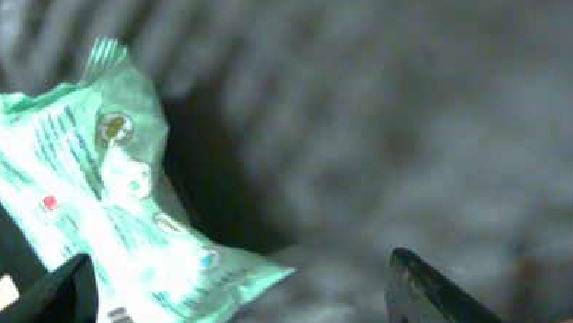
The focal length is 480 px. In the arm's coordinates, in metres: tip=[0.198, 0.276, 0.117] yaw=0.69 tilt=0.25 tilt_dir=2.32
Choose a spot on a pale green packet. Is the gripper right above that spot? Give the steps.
Pale green packet: at (63, 146)
Spot straight below the gripper: (246, 146)
Offset right in the picture ≈ -0.057 m
Offset up in the picture ≈ 0.011 m
Picture right, in the arm's axes = (cos(yaw), sin(yaw)) = (cos(0.69), sin(0.69)) = (0.771, 0.637)
Picture up, in the arm's axes = (-sin(yaw), cos(yaw)) = (-0.637, 0.771)
Move = offset right × picture right + offset up × picture up = -0.057 × (0.771, 0.637) + 0.011 × (-0.637, 0.771) = (-0.051, -0.028) m
Goal = tip + move = (0.198, 0.276) + (-0.051, -0.028) = (0.147, 0.248) m
Distance to move = √((-0.051)² + (-0.028)²) = 0.058 m
Lined up (within 0.02 m)? 0.058 ≥ 0.02, so no
